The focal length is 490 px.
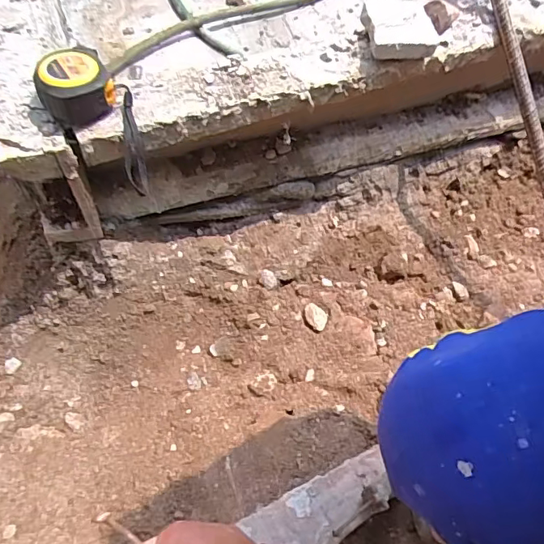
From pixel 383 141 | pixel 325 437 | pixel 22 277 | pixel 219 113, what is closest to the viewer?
pixel 219 113

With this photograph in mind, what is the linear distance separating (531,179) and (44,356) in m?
0.88

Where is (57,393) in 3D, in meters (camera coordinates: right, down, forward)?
(-0.297, 0.167, 0.673)

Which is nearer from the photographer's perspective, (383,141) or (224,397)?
(224,397)

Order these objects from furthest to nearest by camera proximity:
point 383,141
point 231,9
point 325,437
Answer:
point 231,9
point 383,141
point 325,437

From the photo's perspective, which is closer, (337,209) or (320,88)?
(320,88)

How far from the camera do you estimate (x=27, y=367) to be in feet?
2.27

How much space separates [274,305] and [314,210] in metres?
0.18

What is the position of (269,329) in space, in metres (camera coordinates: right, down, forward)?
(-0.004, 0.084, 0.705)

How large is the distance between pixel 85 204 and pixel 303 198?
0.34 meters

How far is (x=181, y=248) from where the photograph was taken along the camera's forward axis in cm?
71.4

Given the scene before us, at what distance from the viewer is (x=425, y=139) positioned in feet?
2.60

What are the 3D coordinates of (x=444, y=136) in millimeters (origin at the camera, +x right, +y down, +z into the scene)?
(284, -223, 800)

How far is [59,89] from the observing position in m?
0.49

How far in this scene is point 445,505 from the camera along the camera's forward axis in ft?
0.82

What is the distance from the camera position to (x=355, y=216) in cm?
80.3

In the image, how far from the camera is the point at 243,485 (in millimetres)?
602

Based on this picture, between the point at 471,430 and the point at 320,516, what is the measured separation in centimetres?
26.3

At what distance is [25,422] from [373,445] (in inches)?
18.14

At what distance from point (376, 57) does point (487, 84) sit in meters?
0.32

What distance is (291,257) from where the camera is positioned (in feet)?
2.47

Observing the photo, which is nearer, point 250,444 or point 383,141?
point 250,444

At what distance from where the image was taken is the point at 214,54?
0.97 meters
